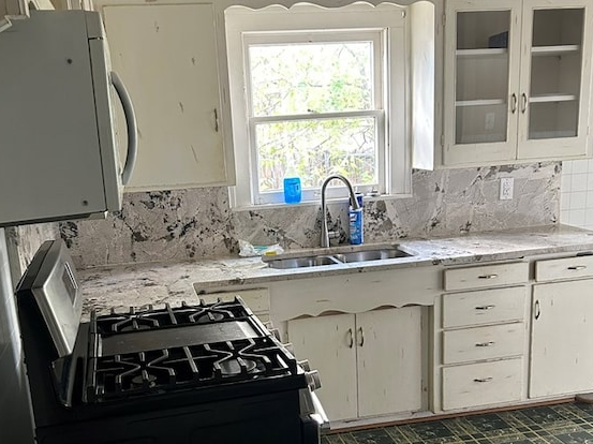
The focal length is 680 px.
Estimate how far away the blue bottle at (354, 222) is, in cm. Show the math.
Endpoints: (356, 194), (356, 245)
Real span ≈ 27.5 cm
Span in the image = 245 − 194 = 51 px
Distance from the camera = focal length × real span / span in the image = 680 × 27.5 / 51 = 366.7 cm
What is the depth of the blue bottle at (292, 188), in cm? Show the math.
Endpoints: (292, 176), (292, 204)
Real span ≈ 15.3 cm
Span in the image = 204 − 176 = 28 px
Distance from the camera = focal length × real span / span in the image = 680 × 15.3 / 28 = 371.6 cm
